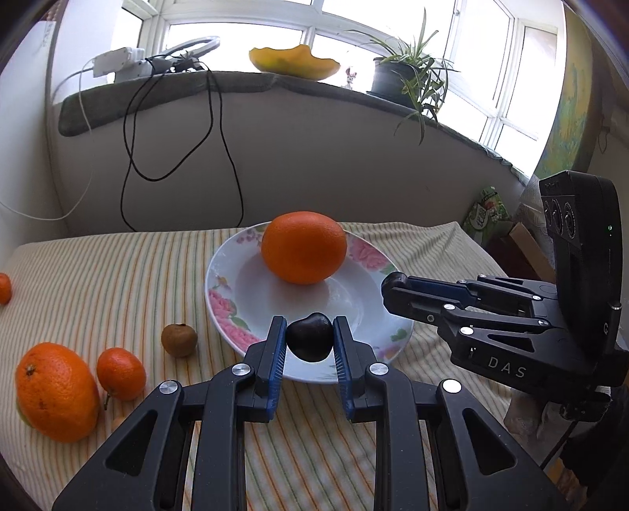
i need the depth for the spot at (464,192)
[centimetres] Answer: Approximately 63.8 centimeters.
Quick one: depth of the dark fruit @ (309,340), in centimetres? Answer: About 10.6 centimeters.
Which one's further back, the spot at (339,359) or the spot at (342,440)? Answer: The spot at (342,440) is deeper.
